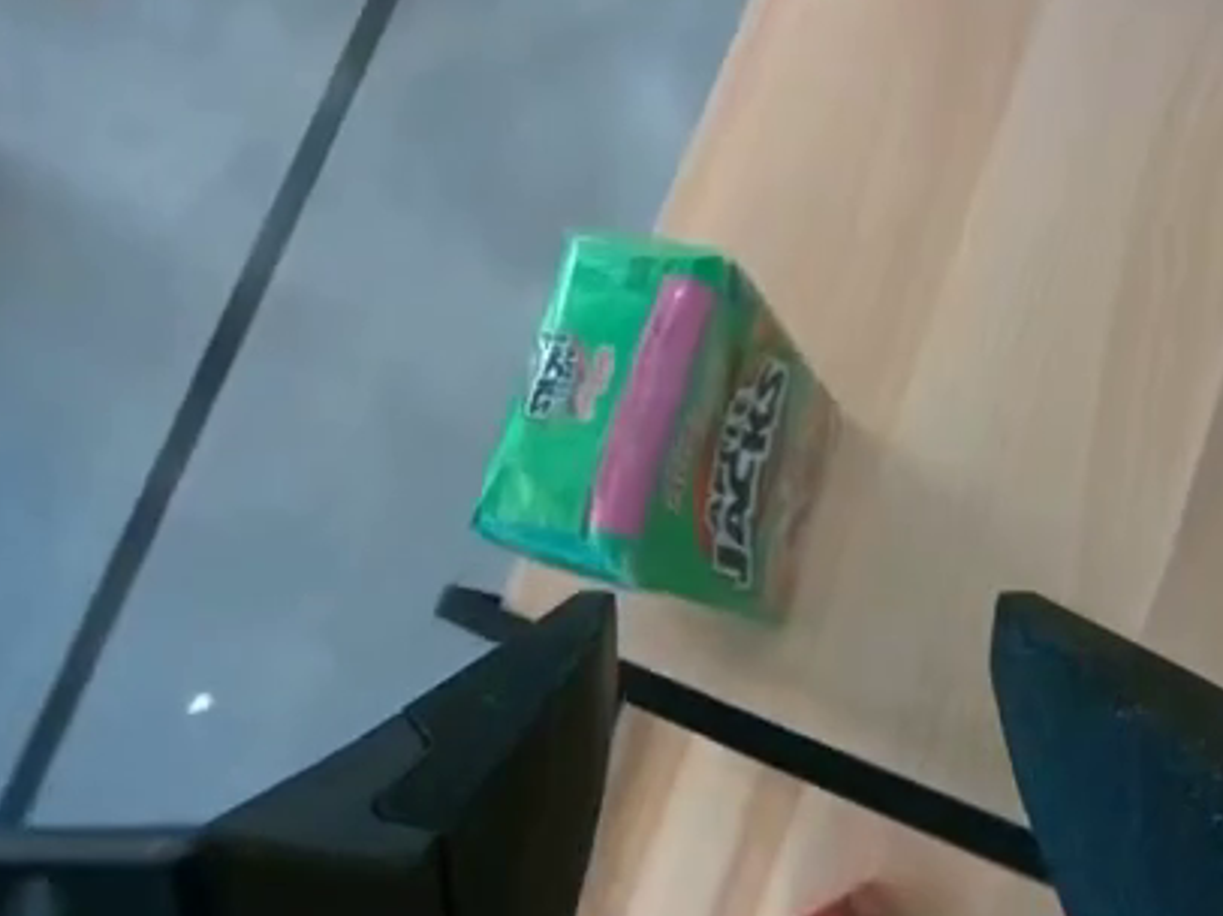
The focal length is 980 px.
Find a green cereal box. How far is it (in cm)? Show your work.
Position in the image: (673, 414)
Edges: (623, 586), (714, 252)
Size in pixels = √((714 - 623)² + (586 - 252)²) = 346 px
Physical size ≈ 7.2 cm
Depth = focal length × physical size / size in pixels = 980 × 7.2 / 346 = 20.4 cm
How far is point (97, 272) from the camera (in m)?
1.907
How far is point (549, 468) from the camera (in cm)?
19.9
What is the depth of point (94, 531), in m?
1.751
